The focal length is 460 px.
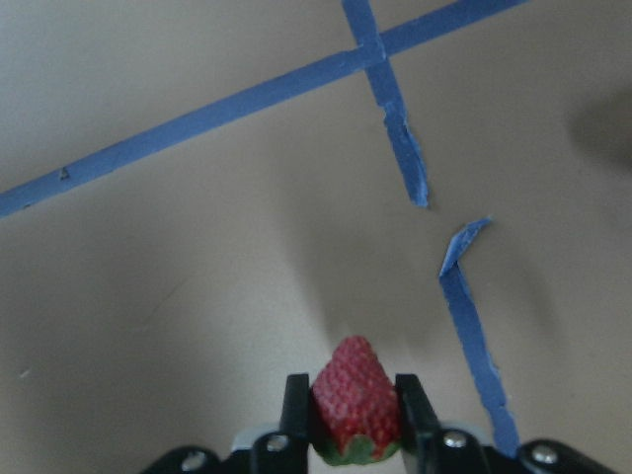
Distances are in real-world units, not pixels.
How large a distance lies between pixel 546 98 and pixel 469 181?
41 mm

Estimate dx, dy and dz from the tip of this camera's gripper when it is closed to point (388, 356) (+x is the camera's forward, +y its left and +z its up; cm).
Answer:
(2.2, -1.6, 1.1)

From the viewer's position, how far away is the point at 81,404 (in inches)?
7.88

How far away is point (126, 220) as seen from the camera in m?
0.194

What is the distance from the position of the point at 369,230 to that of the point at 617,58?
0.111 m

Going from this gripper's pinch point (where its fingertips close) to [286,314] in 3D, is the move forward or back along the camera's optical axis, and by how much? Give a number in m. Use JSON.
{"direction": "forward", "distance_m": 0.026}

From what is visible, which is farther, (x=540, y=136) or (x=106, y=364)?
(x=106, y=364)

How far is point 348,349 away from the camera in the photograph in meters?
0.161

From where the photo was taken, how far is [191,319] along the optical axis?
7.56 inches

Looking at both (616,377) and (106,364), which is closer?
(616,377)

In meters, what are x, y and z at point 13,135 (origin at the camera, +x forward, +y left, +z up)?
(0.198, 0.132, 0.045)

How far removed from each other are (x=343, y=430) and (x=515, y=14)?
160mm

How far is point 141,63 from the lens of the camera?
0.190 metres

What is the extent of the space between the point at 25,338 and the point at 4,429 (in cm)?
4.4

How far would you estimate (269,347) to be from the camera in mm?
188

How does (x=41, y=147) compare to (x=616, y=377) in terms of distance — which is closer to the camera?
(x=616, y=377)

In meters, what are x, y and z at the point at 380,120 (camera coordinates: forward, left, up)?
(0.179, -0.025, 0.046)

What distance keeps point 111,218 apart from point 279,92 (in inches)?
3.50

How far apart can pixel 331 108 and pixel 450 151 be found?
0.050 metres

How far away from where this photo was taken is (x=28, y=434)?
204mm

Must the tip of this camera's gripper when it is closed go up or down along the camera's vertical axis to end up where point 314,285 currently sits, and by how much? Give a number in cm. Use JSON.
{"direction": "up", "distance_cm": 3.9}

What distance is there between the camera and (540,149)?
0.566 feet

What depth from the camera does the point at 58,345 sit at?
20.0cm

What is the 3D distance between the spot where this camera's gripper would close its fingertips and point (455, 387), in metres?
0.047

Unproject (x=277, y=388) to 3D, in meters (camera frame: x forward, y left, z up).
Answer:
(0.189, 0.016, -0.062)
